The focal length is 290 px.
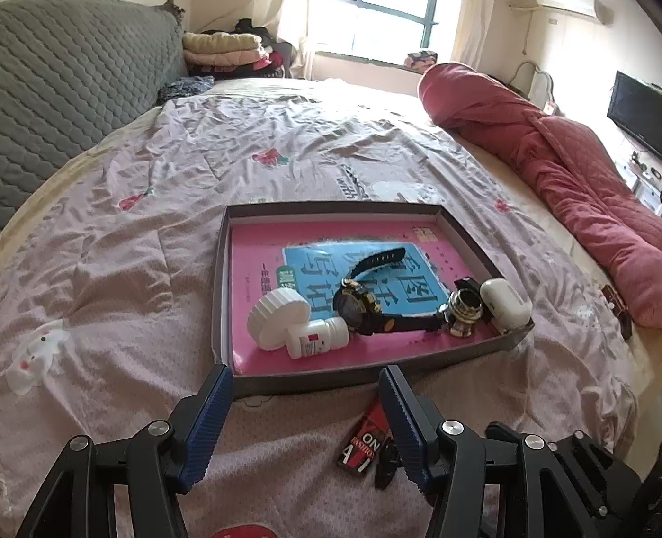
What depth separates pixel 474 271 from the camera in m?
0.34

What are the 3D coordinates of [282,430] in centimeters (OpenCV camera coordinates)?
(-3.2, 11.3, 18.1)

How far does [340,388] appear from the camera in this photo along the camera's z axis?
0.695ft

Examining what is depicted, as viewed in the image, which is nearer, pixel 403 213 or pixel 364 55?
pixel 403 213

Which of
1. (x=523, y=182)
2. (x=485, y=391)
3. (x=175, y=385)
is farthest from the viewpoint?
(x=523, y=182)

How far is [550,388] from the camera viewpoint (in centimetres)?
23.1

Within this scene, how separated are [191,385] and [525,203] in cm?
80.9

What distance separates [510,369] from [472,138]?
1009 millimetres

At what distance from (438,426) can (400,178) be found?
540 mm

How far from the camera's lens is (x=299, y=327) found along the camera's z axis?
0.22 meters

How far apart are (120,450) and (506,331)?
0.31 metres

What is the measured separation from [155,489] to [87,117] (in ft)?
3.12

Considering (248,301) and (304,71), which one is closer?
(248,301)

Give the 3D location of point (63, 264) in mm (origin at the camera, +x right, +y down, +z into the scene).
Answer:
(-321, -14, 244)

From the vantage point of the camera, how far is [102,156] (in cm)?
46.7

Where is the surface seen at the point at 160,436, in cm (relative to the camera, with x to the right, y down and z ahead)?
(-4.7, 4.6, 6.2)

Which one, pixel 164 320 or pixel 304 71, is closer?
pixel 164 320

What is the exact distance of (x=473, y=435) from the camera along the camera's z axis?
0.07 meters

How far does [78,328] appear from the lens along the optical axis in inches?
7.90

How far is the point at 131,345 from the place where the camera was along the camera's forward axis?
200 mm

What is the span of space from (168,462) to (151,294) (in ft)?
0.79

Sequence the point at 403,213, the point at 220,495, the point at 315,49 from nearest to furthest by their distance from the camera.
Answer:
the point at 220,495 → the point at 403,213 → the point at 315,49

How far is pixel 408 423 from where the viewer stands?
0.08 meters
